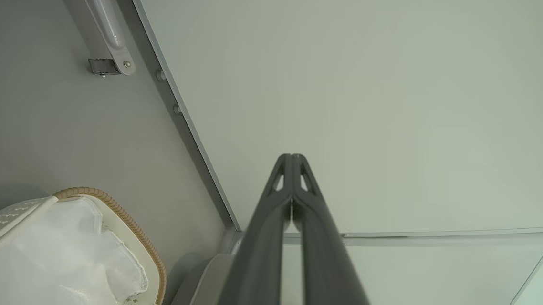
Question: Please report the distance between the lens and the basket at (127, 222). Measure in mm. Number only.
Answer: 410

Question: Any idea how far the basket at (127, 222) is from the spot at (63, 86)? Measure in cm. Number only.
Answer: 30.4

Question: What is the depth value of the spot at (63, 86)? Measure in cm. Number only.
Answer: 45.9

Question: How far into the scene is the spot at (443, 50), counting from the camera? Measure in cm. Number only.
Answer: 46.5

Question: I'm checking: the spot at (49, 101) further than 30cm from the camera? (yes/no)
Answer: yes

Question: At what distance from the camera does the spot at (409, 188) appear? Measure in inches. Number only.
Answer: 27.0

